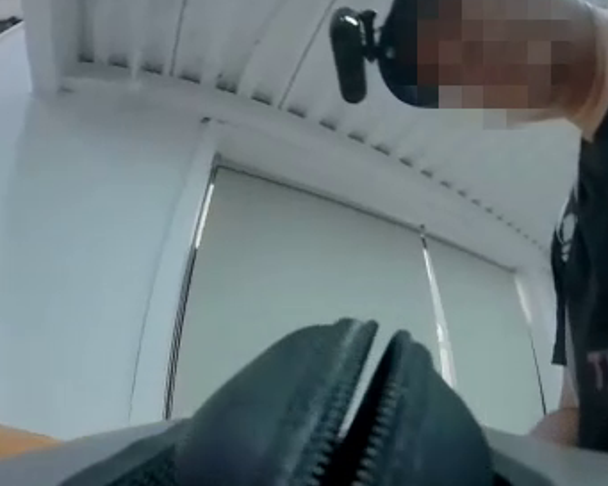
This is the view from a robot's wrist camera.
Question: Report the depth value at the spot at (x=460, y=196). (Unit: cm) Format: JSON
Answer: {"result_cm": 224.5}

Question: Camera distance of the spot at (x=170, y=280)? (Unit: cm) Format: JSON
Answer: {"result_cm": 97.5}

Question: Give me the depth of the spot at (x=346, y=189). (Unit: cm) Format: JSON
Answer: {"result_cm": 196.3}

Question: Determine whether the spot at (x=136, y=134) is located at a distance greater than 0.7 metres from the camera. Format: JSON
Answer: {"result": true}

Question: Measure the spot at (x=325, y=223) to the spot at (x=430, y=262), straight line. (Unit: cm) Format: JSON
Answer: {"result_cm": 92.0}

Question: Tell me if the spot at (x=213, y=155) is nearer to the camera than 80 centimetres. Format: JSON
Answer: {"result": false}

